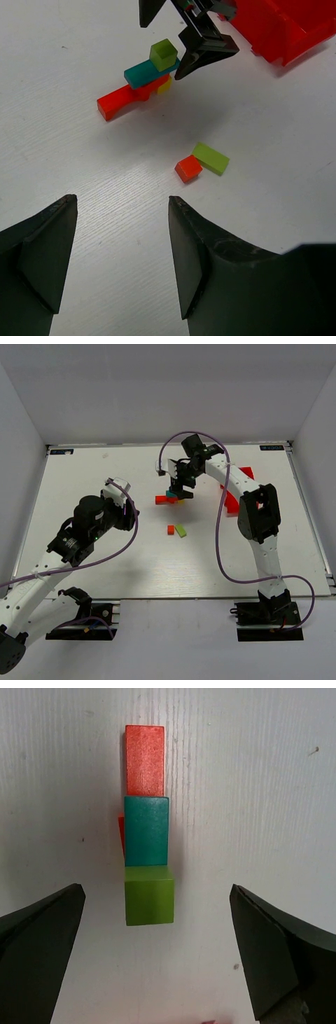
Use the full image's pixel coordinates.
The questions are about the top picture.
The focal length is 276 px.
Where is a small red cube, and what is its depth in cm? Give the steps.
Pixel: (188, 169)
Endpoints: (178, 175), (198, 162)
Span in pixels = √((198 − 178)² + (175 − 162)²) = 24 px
Real span ≈ 3.3 cm
Distance from the camera = focal length × real span ÷ span in pixels = 276 × 3.3 ÷ 24 = 37.9 cm
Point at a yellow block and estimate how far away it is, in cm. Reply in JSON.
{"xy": [164, 85], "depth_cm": 41.1}
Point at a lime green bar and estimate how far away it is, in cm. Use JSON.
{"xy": [211, 157], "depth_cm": 38.1}
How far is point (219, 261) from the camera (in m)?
0.061
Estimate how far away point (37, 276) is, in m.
0.090
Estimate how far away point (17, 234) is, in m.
0.090
